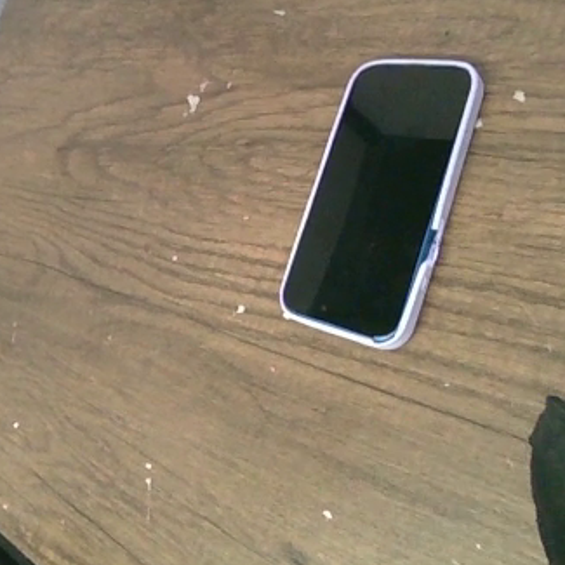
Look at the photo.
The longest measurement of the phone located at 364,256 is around 15.2 cm.
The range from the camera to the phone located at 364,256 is 34.7 cm.
